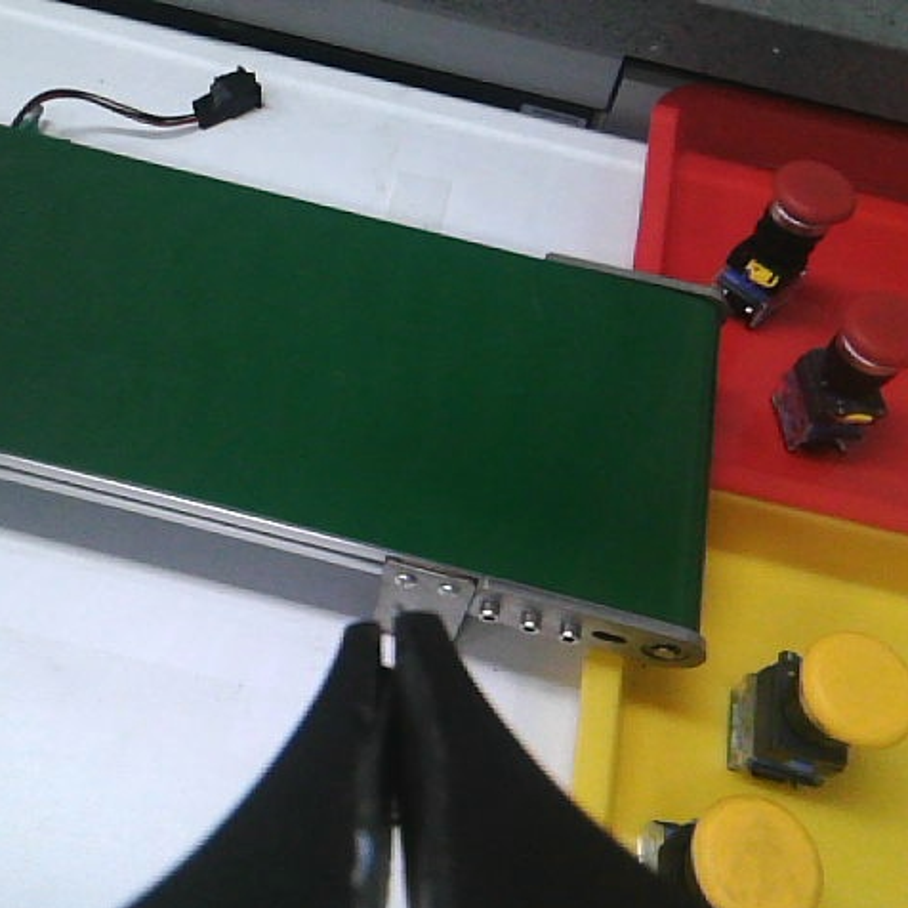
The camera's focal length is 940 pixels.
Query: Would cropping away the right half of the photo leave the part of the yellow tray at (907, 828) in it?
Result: no
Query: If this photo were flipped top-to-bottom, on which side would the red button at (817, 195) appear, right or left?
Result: right
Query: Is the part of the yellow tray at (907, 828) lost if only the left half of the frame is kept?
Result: yes
